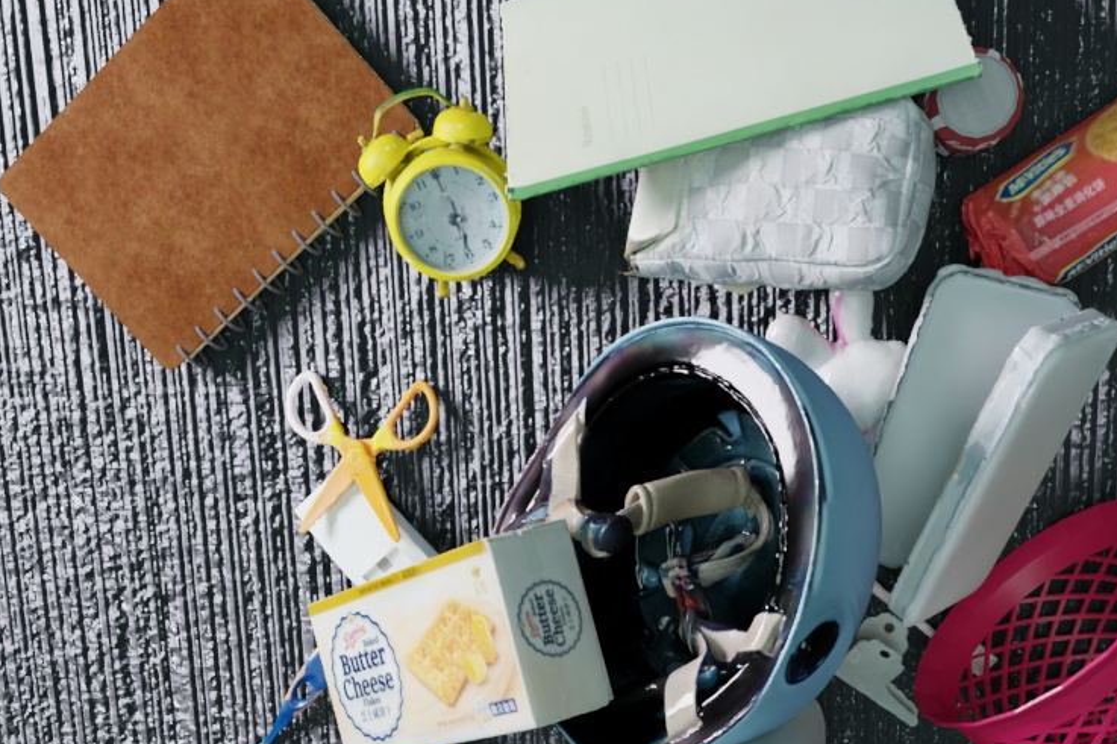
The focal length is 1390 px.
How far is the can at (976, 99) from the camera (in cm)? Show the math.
Edges: (937, 146), (1017, 71)
Real span ≈ 6.2 cm
Span in the image = √((1017 - 937)² + (146 - 71)²) = 110 px
Distance from the camera = focal length × real span / span in the image = 1390 × 6.2 / 110 = 78.3 cm
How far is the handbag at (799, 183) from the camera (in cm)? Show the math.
Edges: (624, 256), (936, 173)
Real span ≈ 18.2 cm
Span in the image = √((936 - 624)² + (256 - 173)²) = 323 px
Distance from the camera = focal length × real span / span in the image = 1390 × 18.2 / 323 = 78.3 cm
